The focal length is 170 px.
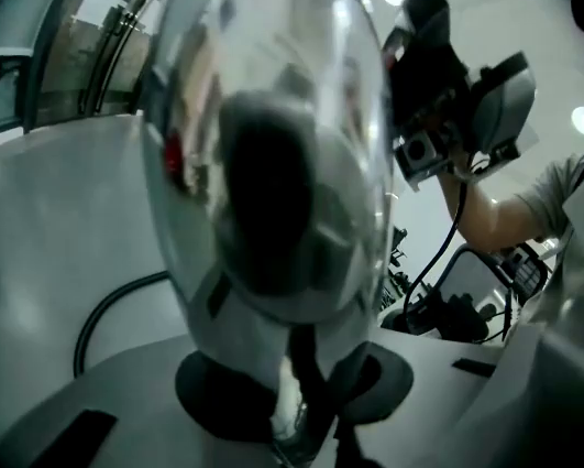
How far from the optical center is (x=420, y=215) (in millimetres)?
4119

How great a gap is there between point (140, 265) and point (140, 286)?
123 millimetres

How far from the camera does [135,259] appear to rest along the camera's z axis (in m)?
0.662

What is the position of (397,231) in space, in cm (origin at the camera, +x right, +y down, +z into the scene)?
(275.7, -5.9, 392.1)

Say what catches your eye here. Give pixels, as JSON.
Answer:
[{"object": "metal tube", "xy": [266, 155]}]

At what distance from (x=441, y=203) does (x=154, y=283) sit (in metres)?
5.846

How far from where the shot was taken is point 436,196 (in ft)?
12.811

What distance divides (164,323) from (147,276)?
251 millimetres

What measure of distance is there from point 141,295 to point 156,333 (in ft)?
0.624

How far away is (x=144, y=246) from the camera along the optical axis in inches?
29.28

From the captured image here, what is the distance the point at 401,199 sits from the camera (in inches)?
192.10

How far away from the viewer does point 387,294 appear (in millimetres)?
2500

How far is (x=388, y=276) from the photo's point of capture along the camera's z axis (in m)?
3.952

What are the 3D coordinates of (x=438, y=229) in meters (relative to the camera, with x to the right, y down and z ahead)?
(3.840, -0.118, 3.545)

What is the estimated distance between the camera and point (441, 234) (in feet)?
11.262
